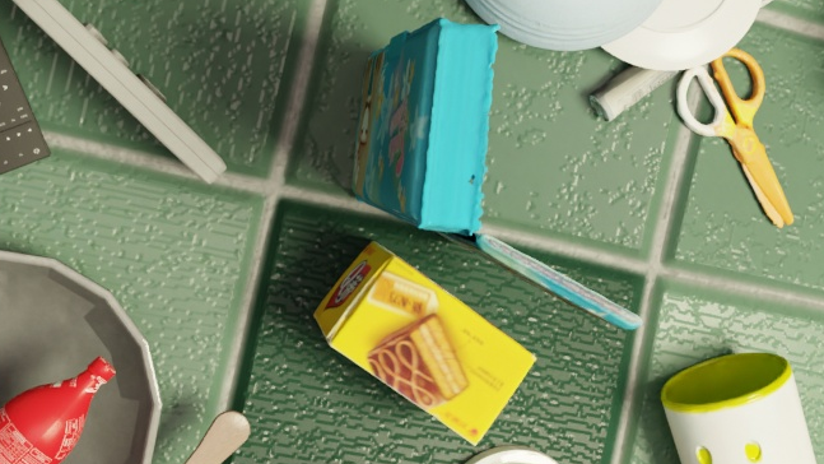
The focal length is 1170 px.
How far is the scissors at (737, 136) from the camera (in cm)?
76.2
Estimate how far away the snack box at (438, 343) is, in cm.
67.8
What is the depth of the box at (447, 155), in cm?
60.6
